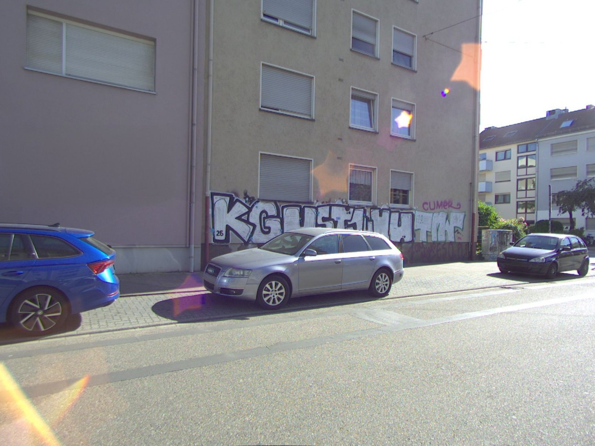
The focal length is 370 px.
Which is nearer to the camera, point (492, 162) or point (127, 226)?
point (127, 226)

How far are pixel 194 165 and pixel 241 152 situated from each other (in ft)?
5.24

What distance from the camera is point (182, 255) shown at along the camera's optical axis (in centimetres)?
1027

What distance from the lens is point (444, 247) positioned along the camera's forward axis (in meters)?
16.8

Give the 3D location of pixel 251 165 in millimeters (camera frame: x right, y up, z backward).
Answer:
(-1457, 1737, -11449)

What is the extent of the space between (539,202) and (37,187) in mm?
51373

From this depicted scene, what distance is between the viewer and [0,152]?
26.1 ft

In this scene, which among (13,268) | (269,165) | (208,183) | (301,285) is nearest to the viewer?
(13,268)

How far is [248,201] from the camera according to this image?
11.3 metres

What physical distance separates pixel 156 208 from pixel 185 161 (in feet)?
4.92

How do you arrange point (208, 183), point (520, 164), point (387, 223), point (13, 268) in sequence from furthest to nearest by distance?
point (520, 164), point (387, 223), point (208, 183), point (13, 268)

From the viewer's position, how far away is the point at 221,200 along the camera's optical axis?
429 inches

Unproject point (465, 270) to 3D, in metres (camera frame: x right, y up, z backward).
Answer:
(5.76, -1.57, -12.93)

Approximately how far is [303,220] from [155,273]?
520cm

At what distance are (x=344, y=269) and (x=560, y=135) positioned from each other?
157ft

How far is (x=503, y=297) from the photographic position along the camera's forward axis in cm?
846

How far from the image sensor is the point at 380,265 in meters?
8.42

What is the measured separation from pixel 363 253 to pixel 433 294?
6.82 feet

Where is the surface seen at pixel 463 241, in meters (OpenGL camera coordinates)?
(7.70, -0.83, -17.50)

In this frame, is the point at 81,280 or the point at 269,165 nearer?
the point at 81,280

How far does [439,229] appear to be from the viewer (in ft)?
54.3

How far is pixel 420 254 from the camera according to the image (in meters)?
15.9

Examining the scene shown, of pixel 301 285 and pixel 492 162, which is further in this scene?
pixel 492 162
